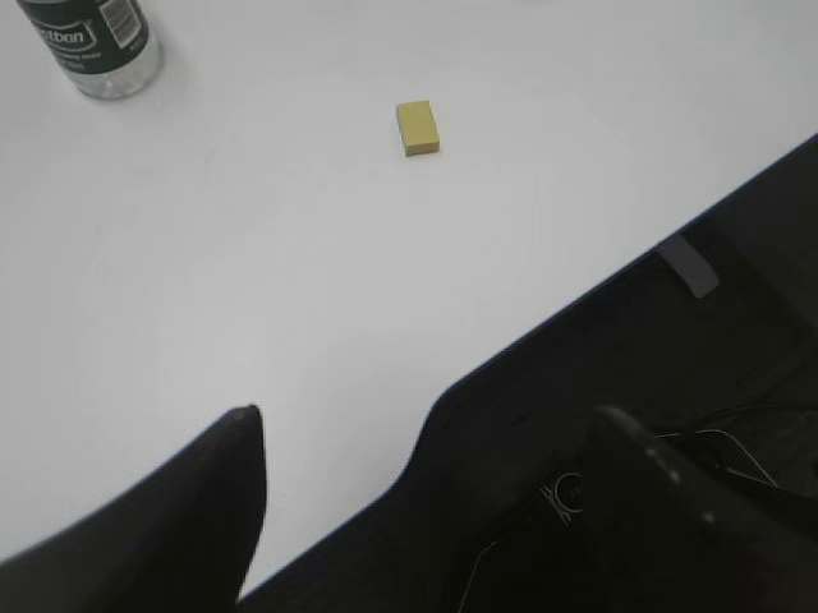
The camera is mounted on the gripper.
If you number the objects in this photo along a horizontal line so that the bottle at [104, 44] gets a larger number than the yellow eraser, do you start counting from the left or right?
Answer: right
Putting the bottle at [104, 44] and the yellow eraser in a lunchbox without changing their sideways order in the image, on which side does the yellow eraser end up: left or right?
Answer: right
